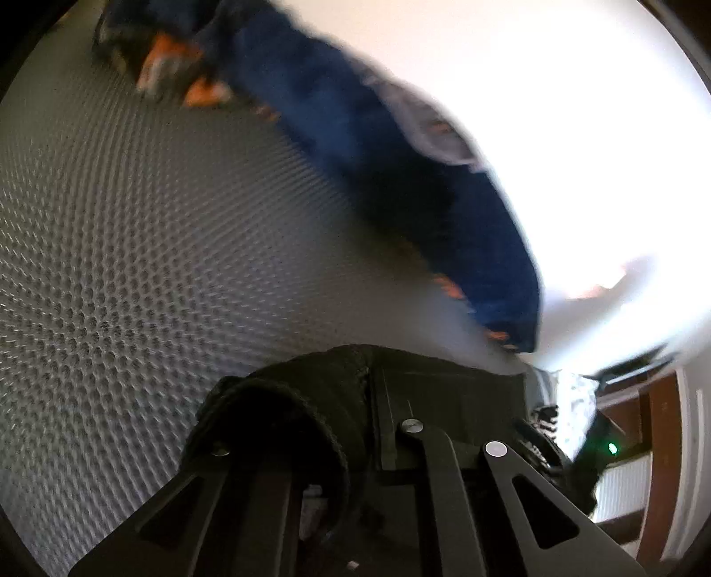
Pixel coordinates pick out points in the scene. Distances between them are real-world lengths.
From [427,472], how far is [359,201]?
168mm

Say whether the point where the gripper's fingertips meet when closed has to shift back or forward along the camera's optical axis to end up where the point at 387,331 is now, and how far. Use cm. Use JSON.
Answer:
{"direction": "forward", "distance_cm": 3.0}

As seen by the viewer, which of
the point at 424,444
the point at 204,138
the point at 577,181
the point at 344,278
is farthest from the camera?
the point at 577,181

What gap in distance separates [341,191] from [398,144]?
51 millimetres

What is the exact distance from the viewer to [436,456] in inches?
2.59

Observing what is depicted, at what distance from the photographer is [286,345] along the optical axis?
107 millimetres

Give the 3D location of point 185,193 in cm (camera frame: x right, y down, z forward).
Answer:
(-6.7, -4.2, 8.7)

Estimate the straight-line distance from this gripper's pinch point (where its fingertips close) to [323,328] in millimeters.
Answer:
27

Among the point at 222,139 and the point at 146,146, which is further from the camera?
the point at 222,139

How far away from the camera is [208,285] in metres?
0.088

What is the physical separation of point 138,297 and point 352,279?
0.107 m

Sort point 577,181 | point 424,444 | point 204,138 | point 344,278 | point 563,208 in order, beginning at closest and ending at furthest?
point 424,444 → point 204,138 → point 344,278 → point 577,181 → point 563,208

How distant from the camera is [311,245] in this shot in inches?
5.26

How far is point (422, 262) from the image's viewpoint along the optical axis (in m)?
0.230

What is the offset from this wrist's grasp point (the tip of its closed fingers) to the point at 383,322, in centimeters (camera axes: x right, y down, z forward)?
(1.6, -2.2, 3.0)

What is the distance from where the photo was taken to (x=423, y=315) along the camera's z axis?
0.667 ft

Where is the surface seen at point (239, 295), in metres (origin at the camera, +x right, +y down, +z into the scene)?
(-0.044, -0.002, 0.097)

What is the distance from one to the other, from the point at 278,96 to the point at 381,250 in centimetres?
13.1

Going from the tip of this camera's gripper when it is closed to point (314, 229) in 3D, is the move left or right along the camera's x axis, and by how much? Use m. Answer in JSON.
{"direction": "left", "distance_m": 0.021}

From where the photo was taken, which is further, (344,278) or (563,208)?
(563,208)

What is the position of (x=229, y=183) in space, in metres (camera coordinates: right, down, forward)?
(-0.056, -0.051, 0.105)

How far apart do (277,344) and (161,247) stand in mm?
58

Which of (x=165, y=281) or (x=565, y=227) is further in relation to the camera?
(x=565, y=227)

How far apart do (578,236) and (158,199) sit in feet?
1.667

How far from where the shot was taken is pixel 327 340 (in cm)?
12.4

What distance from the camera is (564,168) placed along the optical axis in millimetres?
240

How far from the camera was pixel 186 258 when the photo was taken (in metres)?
0.083
